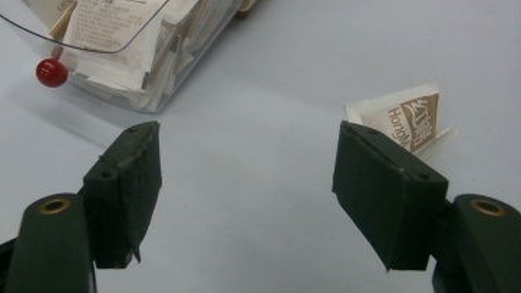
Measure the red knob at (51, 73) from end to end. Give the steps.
Physical span ≈ 1.6 cm
Edges: (51, 59), (51, 86)
Span in the image = 86 - 59 = 27 px
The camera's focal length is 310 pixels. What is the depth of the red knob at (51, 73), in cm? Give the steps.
Distance from the camera = focal length × physical span / span in the image = 310 × 1.6 / 27 = 18.4 cm
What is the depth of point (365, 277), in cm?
13.5
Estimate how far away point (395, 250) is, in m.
0.070
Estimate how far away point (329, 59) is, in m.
0.225
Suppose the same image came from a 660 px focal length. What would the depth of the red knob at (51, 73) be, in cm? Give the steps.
Distance from the camera = focal length × physical span / span in the image = 660 × 1.6 / 27 = 39.1 cm
